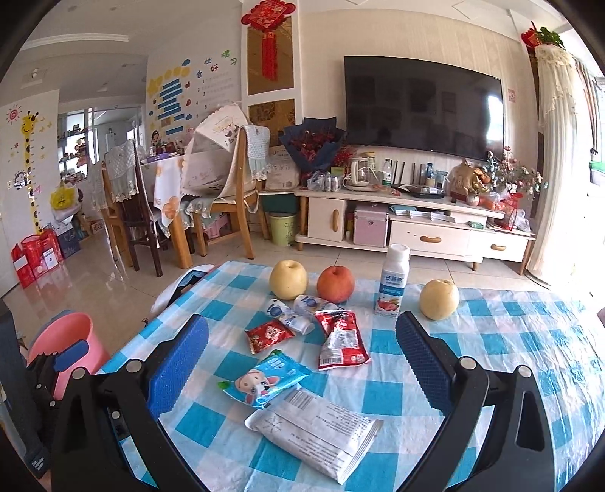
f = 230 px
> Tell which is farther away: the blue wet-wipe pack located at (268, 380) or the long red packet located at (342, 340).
the long red packet
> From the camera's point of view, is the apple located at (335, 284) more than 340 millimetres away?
yep
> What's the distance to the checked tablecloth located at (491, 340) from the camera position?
309 millimetres
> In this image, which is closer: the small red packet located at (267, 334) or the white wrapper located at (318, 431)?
the white wrapper
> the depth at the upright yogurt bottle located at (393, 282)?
384 millimetres
